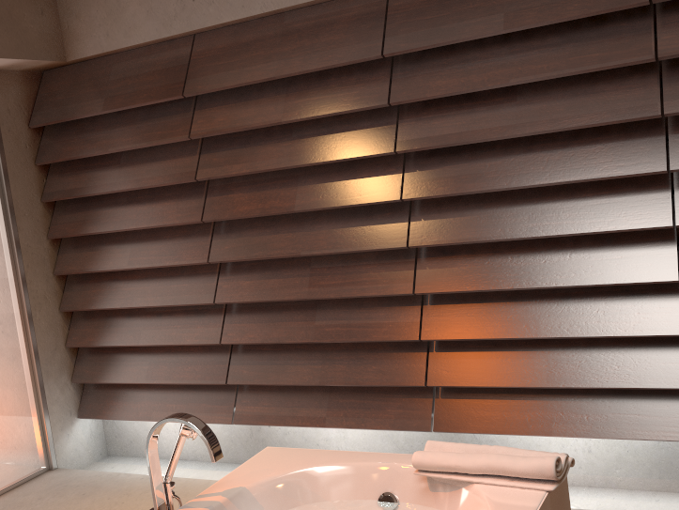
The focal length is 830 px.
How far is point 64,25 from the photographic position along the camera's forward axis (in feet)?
13.2

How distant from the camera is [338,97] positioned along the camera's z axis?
338 cm

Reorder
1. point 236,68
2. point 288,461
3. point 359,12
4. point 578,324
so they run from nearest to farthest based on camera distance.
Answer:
1. point 288,461
2. point 578,324
3. point 359,12
4. point 236,68

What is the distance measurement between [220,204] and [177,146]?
0.38 m

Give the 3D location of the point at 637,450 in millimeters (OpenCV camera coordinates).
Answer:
(1131, 741, 3226)

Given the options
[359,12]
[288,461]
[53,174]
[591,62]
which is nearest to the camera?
[288,461]

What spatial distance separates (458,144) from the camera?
10.4ft

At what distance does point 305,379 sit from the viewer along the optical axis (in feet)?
12.0

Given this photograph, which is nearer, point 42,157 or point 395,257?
point 395,257

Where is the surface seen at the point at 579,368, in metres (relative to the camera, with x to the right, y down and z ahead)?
(0.89, 0.42, 3.12)

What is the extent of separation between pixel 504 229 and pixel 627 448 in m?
0.97

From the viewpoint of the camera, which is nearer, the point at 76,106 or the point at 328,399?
the point at 328,399

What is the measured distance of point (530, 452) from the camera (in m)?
2.10

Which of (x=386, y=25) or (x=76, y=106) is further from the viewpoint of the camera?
(x=76, y=106)

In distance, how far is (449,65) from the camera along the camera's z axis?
10.4ft

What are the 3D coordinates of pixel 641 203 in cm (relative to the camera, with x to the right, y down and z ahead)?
(106, -18, 294)

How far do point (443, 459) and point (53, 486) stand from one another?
2485 mm

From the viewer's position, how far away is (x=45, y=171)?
423 cm

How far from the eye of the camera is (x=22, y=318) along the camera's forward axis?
13.4 feet

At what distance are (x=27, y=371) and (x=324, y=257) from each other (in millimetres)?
1654

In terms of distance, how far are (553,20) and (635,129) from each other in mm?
479

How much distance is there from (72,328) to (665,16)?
312 centimetres

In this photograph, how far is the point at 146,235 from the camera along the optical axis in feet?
13.2
